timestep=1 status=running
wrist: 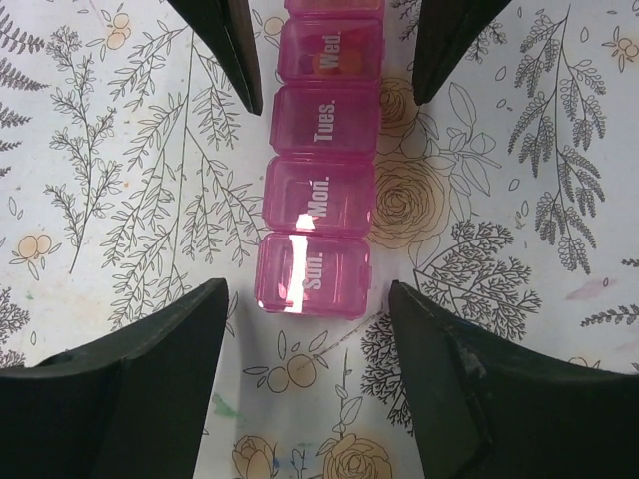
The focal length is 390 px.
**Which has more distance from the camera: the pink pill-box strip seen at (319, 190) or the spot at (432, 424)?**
the pink pill-box strip seen at (319, 190)

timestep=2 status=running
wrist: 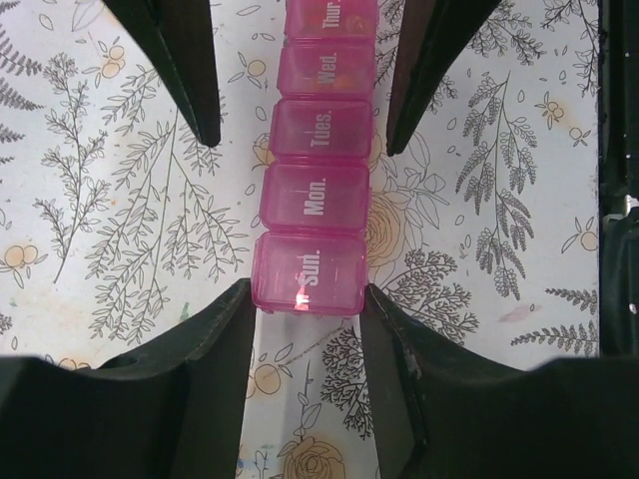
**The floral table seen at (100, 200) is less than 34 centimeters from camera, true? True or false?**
true

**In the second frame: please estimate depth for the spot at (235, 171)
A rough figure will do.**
19 centimeters

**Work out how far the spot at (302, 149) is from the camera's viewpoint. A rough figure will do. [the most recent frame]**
15 centimeters

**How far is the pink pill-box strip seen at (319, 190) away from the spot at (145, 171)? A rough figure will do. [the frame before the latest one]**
9 centimeters

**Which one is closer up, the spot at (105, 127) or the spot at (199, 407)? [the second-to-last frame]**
the spot at (199, 407)

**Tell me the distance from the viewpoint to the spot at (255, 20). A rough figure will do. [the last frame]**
20 centimeters

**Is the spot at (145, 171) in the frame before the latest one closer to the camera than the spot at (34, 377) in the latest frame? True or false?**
false

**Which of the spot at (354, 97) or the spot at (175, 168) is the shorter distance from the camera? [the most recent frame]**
the spot at (354, 97)

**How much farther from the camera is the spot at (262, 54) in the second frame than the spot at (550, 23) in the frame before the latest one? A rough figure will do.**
4 centimeters

